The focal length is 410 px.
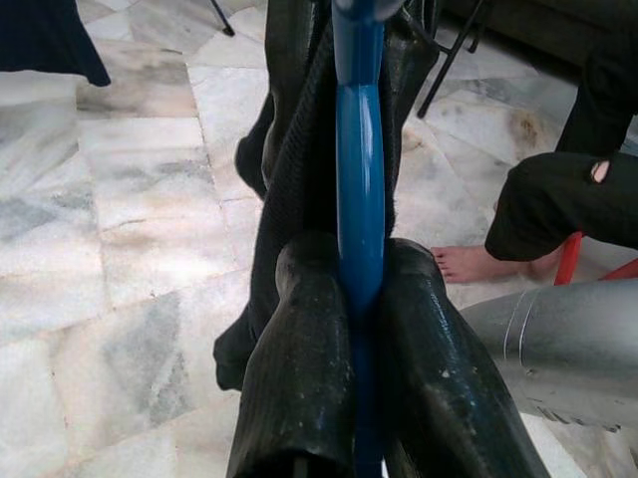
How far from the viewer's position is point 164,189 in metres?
0.97

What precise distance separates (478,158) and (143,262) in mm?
908

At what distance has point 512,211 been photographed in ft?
2.16

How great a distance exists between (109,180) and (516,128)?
114.1 centimetres

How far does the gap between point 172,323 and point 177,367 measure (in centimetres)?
9.1

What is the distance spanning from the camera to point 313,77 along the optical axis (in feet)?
0.29

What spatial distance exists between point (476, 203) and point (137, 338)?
0.85 m

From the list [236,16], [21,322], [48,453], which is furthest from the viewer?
[236,16]

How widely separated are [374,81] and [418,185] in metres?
1.01

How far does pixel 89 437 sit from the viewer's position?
27.26 inches

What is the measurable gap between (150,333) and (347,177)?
816mm

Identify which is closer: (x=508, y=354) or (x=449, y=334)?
(x=449, y=334)

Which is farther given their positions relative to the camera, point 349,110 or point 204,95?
point 204,95

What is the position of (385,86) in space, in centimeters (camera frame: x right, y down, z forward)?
(1.4, -3.3, 8.7)

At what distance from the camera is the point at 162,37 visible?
1.26 m

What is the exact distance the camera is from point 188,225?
3.029 feet

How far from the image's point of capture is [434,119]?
3.926 ft

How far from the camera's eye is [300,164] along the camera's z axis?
9.8 cm

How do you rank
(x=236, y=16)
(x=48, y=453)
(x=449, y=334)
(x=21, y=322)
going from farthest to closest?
1. (x=236, y=16)
2. (x=21, y=322)
3. (x=48, y=453)
4. (x=449, y=334)

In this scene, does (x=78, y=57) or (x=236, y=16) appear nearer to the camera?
(x=78, y=57)

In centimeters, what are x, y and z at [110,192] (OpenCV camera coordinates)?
(-49.9, -10.9, 94.8)

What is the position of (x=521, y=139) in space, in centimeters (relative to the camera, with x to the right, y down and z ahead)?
(59.0, -29.3, 118.9)

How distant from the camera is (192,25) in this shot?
1.31 metres
